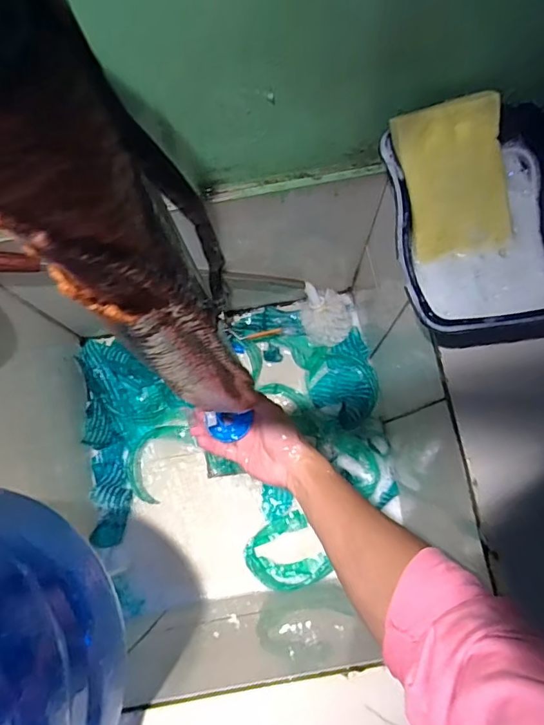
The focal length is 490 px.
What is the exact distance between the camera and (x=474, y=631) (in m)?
0.319

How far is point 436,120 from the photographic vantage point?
42.5 cm

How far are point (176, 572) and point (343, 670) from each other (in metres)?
0.430

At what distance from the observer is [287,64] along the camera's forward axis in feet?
2.568

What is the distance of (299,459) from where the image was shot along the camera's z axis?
53.3 centimetres

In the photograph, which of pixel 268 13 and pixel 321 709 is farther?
pixel 268 13

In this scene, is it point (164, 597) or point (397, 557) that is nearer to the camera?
point (397, 557)

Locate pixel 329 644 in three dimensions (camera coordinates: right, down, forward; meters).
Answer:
(0.086, 0.427, 0.745)

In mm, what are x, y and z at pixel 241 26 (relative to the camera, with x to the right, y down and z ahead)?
(-46, -505, 741)

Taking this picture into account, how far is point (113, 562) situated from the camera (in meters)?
0.787

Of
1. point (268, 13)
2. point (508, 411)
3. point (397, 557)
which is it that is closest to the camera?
point (397, 557)

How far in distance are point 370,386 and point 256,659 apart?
1.486 feet

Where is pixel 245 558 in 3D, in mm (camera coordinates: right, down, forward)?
(-43, 315, 792)

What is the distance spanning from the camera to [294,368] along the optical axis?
852 millimetres

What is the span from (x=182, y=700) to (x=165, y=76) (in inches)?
32.41

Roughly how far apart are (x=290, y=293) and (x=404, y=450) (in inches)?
12.79

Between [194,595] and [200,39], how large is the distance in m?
0.858

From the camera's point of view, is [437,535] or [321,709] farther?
[437,535]

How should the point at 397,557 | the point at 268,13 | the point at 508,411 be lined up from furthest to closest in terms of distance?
the point at 268,13 > the point at 508,411 > the point at 397,557

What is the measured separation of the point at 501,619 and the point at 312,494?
0.207m

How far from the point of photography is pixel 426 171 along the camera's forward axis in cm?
43.8

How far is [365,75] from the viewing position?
735 millimetres

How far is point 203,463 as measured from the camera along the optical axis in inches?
32.82
